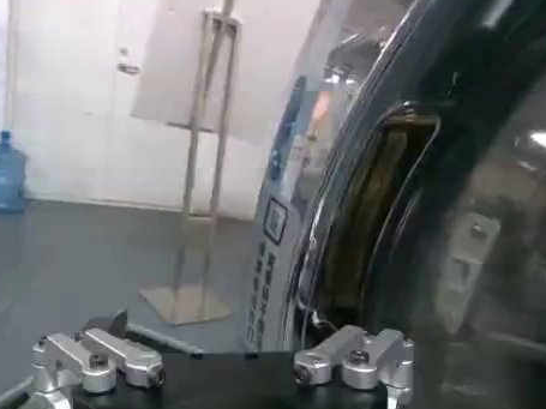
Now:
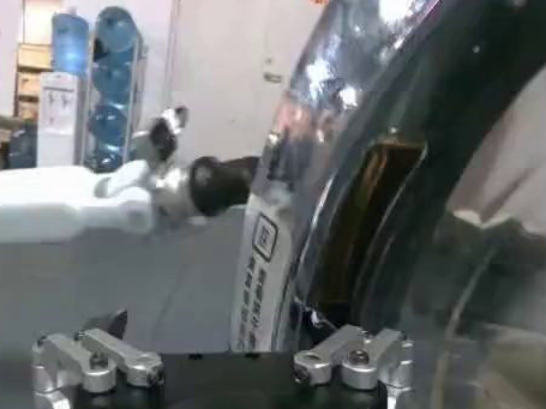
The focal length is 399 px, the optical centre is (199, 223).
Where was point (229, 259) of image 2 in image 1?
[85, 261]
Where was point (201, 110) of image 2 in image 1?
[52, 101]
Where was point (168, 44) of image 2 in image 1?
[8, 25]
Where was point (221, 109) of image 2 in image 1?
[75, 101]
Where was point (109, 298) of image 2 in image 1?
out of view
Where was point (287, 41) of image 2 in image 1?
[141, 32]
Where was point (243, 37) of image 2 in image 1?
[94, 24]
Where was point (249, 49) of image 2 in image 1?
[101, 38]
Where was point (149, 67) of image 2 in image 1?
out of view
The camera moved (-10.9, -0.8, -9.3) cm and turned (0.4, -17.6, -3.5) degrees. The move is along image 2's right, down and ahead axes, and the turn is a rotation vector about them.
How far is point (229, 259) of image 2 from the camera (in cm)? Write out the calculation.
In image 1: (85, 261)
Lens distortion: small
Corrected for the turn = (85, 261) rotated by (-0.4, 17.6, 3.5) degrees = (208, 259)
Parallax in x = 208 - 229 = -21 px
Pixels from centre = 208 - 199 = 9 px
Depth = (focal length · move right - pixels from centre · move ahead) / parallax = (399 · (-10.9) - 9 · (-9.3)) / (-21) = (-4349.1 - (-83.7)) / (-21) = -4265.4 / (-21) = 203.1 cm
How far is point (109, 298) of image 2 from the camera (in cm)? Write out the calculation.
In image 1: out of view, so can't triangulate
Depth by eye ≈ 139.1 cm
